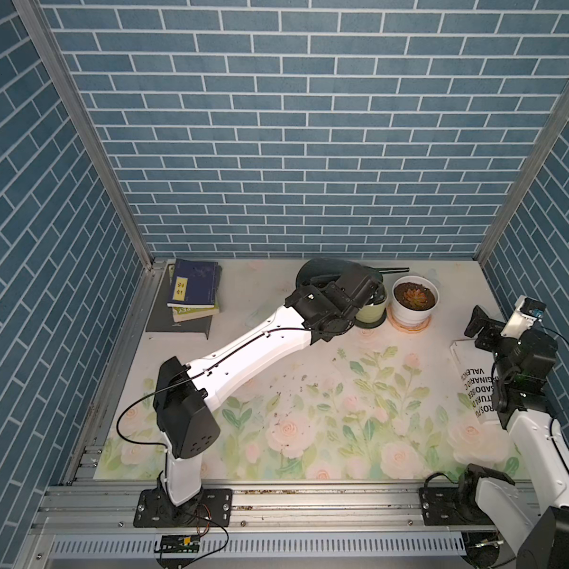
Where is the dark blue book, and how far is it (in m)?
(187, 272), 1.087 m
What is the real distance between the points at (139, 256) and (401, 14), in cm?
102.6
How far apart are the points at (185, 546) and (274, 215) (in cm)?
88.6
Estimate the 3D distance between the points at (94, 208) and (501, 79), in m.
1.09
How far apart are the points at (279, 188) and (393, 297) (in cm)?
46.6
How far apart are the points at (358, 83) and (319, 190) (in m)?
0.30
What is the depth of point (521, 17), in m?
0.73
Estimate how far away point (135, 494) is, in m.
0.78
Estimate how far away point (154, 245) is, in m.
1.22
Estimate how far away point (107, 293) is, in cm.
102.6
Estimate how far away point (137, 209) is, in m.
1.11
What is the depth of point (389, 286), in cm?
101.0
